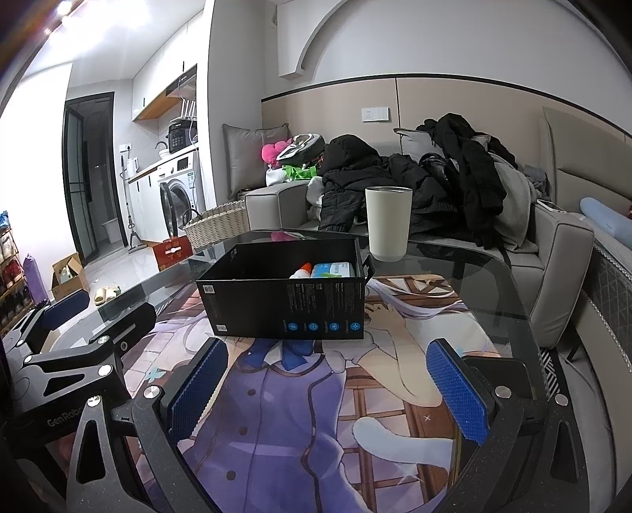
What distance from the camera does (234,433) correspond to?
0.149 m

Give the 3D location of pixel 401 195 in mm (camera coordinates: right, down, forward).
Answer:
(122, -128, 371)

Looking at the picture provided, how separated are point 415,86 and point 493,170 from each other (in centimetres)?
85.0

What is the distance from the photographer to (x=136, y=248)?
222.6cm

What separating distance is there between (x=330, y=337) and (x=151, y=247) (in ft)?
9.378

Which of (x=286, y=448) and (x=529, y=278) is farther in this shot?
(x=529, y=278)

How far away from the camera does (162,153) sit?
5.082ft

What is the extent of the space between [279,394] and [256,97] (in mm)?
1965

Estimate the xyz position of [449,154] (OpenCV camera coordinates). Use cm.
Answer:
(47.0, -45.8, 76.9)

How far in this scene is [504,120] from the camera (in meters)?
0.882

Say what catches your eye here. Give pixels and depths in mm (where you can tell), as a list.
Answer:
- orange cap (302, 270): 299 mm
- white-and-green packet (331, 270): 301 mm
- grey sofa (553, 260)
- black open box (284, 300): 232 mm
- cream tumbler (388, 223): 397 mm

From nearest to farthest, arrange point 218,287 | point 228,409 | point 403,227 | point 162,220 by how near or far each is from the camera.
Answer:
point 228,409, point 218,287, point 403,227, point 162,220

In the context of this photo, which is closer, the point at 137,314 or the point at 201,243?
the point at 137,314

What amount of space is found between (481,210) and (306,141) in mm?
1085

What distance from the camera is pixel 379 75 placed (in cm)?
110.3

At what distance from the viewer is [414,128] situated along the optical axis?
1160 millimetres

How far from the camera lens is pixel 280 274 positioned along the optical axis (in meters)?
0.346

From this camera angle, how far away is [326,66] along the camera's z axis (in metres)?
1.208
